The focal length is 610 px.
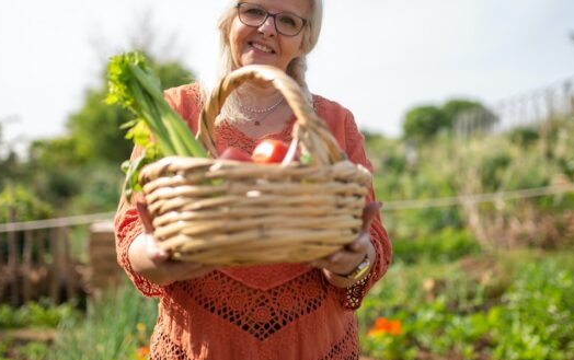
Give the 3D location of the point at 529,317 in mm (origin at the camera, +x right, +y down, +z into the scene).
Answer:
(1731, 984, 4394)

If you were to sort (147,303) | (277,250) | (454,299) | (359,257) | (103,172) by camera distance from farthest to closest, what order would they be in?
(103,172), (454,299), (147,303), (359,257), (277,250)

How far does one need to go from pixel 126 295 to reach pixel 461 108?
59338mm

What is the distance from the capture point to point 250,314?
4.92 feet

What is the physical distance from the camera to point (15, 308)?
21.5 ft

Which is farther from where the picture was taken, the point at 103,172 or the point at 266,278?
the point at 103,172

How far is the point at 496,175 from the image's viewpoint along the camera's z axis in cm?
1084

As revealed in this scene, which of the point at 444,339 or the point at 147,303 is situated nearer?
the point at 147,303

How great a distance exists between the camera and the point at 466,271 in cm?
684

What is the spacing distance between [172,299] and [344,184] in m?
0.63

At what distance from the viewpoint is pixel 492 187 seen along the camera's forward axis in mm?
10613

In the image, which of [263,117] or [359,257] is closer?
[359,257]

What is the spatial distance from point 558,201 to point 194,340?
851 cm

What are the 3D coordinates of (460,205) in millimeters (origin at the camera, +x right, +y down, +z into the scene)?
(2846, 411, 10054)

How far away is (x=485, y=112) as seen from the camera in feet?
64.6

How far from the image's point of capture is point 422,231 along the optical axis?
396 inches

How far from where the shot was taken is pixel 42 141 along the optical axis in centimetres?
2352

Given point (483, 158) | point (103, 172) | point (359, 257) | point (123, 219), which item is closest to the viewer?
point (359, 257)

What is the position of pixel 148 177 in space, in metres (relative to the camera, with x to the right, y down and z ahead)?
(-0.28, 0.00, 1.25)

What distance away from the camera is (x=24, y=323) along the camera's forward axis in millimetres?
5960

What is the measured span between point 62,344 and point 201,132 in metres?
2.34

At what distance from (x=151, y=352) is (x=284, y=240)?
2.61ft

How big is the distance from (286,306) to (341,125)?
513 millimetres
